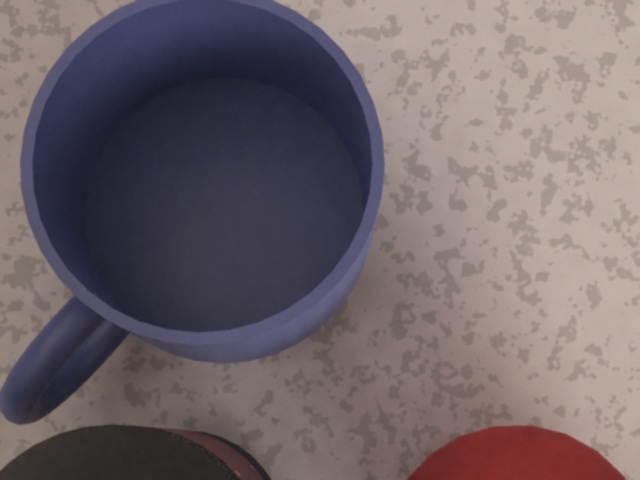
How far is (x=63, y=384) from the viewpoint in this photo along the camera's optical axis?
368mm

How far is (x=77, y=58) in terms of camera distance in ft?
1.095

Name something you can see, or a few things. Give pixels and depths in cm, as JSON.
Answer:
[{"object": "mug", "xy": [194, 189], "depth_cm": 40.1}]

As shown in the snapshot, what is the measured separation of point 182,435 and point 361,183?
0.132m

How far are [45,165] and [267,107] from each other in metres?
0.085

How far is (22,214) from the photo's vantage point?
1.326ft

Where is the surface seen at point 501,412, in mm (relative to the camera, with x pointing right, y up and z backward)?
(53, -50, -395)

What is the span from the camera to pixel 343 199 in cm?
40.1

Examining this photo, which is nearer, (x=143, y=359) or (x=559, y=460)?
(x=559, y=460)

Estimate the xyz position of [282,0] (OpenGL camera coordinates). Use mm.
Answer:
(-11, 73, -414)

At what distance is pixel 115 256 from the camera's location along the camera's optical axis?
398 mm

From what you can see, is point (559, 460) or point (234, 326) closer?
point (559, 460)

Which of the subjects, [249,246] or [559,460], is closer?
[559,460]

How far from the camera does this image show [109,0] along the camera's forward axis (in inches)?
16.30

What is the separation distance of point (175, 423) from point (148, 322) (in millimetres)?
31

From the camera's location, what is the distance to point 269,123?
40.4cm

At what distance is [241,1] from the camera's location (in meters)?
0.333

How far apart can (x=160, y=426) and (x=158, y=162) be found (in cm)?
7.8
